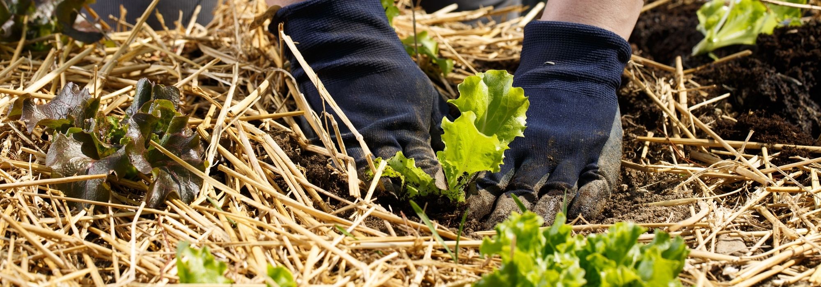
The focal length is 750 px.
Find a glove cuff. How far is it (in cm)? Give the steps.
Pixel: (572, 54)
Edge pixels: (522, 50), (629, 58)
Span in pixels = sqrt((629 - 522)^2 + (58 - 50)^2) = 107 px
True span ≈ 10.0 cm
Depth = focal length * true span / span in pixels = 750 * 10.0 / 107 = 70.1 cm
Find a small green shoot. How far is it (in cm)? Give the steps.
Pixel: (469, 137)
Edge pixels: (410, 196), (517, 87)
Span in pixels = sqrt((517 - 410)^2 + (196 - 87)^2) = 153 px
True span ≈ 12.1 cm
Depth = focal length * true span / span in pixels = 750 * 12.1 / 153 = 59.3 cm
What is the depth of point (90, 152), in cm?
57.2
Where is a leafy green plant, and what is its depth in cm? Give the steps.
Pixel: (117, 142)
Edge pixels: (7, 117), (204, 163)
Span in pixels = sqrt((204 - 7)^2 + (163 - 117)^2) = 202 px
True span ≈ 15.8 cm
Depth = focal length * true span / span in pixels = 750 * 15.8 / 202 = 58.7 cm
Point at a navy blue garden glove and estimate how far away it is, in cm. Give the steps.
Pixel: (560, 126)
Edge pixels: (536, 211), (592, 26)
Span in pixels = sqrt((592 - 536)^2 + (211 - 26)^2) = 193 px
True span ≈ 17.1 cm
Depth = focal length * true span / span in pixels = 750 * 17.1 / 193 = 66.5 cm
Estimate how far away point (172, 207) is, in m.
0.575
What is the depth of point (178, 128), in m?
0.592
